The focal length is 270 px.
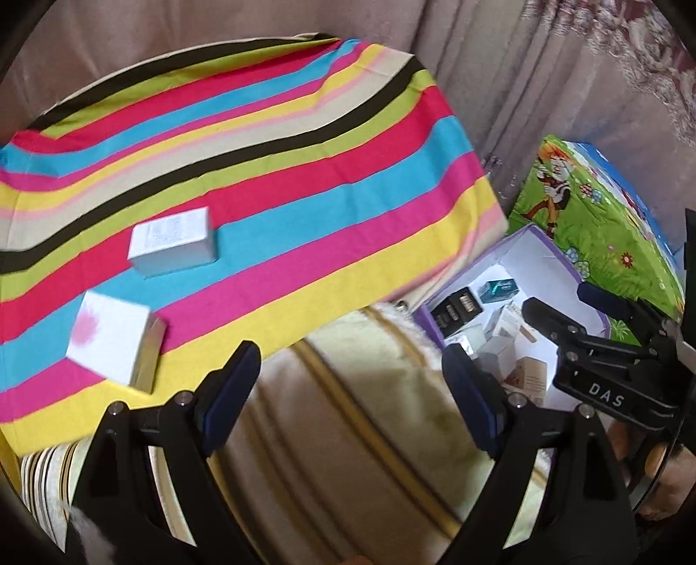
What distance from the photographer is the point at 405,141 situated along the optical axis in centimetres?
36.4

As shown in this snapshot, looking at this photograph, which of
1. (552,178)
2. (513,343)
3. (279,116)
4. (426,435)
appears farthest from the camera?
(552,178)

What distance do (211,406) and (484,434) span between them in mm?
87

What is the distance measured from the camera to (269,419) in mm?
126

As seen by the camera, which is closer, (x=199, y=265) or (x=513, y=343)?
(x=199, y=265)

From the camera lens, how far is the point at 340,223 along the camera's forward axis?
0.954 ft

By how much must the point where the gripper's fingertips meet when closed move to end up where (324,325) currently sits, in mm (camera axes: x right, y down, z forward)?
(-21, 6, 79)

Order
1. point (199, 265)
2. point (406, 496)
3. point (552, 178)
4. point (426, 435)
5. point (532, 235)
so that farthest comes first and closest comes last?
point (552, 178), point (532, 235), point (199, 265), point (426, 435), point (406, 496)

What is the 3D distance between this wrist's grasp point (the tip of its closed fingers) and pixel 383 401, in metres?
0.04

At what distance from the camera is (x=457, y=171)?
0.31m

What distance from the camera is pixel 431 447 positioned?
0.367 ft

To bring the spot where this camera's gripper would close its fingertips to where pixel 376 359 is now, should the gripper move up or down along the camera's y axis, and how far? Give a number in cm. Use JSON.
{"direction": "down", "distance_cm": 1.9}

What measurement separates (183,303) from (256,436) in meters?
0.15

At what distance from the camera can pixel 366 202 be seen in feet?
1.04

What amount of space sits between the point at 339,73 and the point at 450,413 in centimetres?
58.9

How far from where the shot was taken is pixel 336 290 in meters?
0.24

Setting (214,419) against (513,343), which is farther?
(513,343)

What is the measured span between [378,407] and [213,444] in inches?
3.67

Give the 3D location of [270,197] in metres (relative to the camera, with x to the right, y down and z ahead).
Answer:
(-0.095, -0.089, 0.296)

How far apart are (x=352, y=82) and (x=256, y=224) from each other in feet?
1.23

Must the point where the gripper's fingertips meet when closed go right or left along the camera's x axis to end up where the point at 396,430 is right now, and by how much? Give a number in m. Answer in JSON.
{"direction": "right", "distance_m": 0.024}

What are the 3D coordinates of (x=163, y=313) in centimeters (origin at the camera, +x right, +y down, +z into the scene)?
(-16.7, 3.6, 19.6)

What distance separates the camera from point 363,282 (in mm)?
254

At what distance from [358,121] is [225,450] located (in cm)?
45.9

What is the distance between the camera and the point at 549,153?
47.7 centimetres

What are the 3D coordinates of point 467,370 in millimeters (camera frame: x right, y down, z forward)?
(43, 36, 89)

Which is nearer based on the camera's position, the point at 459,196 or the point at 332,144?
the point at 459,196
